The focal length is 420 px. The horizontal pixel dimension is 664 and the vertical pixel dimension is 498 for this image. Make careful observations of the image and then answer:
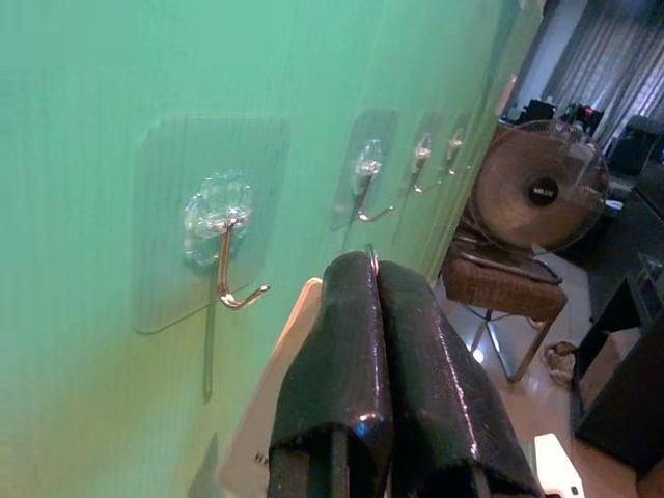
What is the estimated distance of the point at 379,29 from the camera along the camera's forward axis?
0.530 feet

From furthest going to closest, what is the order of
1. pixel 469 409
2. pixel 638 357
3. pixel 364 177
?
pixel 638 357 > pixel 364 177 > pixel 469 409

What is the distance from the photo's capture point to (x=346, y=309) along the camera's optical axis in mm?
73

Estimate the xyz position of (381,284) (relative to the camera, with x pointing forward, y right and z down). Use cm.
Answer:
(8.7, 0.9, 0.7)

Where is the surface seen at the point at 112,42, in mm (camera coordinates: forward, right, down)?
(71, -37, -35)

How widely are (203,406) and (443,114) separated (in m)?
0.248

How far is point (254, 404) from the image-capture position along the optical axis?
133 millimetres

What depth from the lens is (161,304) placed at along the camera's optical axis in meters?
0.115

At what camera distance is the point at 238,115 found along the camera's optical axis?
0.110 meters

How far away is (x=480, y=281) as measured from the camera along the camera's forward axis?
4.283ft

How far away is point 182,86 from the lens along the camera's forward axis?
0.091m

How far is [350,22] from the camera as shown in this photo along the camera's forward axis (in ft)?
0.462

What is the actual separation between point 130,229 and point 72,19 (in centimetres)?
4.5

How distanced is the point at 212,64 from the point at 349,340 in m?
0.070

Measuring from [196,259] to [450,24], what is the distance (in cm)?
20.2

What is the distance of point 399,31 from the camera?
179 mm

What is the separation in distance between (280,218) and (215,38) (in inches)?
2.71

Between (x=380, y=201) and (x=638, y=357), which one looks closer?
(x=380, y=201)

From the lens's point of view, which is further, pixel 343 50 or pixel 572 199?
pixel 572 199

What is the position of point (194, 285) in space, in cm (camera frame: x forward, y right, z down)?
(12.3, -4.1, 1.1)

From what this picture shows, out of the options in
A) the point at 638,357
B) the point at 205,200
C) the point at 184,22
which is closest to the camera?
the point at 184,22

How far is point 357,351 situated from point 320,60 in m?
0.102

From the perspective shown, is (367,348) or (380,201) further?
(380,201)
